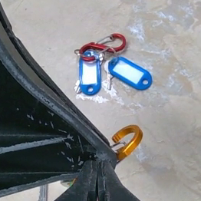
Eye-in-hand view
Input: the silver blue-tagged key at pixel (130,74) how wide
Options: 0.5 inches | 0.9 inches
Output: 0.9 inches
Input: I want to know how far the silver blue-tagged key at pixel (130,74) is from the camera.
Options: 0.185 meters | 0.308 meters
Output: 0.308 meters
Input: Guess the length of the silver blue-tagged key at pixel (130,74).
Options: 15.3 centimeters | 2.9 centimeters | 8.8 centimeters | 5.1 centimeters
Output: 5.1 centimeters
